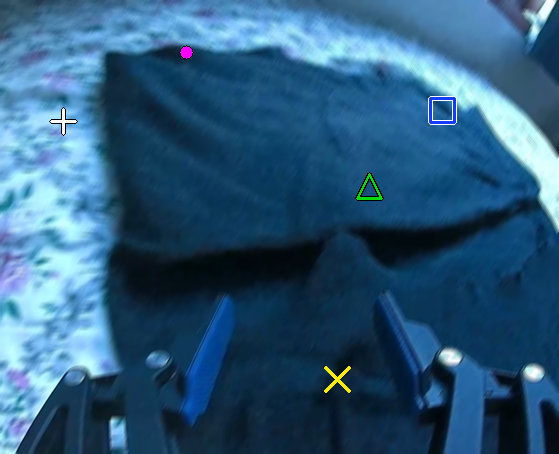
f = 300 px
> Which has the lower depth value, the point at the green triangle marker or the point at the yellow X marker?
point at the yellow X marker
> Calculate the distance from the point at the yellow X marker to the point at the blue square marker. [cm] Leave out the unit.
39.1
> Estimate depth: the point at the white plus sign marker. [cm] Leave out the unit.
17.2
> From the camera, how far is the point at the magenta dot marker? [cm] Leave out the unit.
25.2
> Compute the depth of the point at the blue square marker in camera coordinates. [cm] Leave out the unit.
35.9
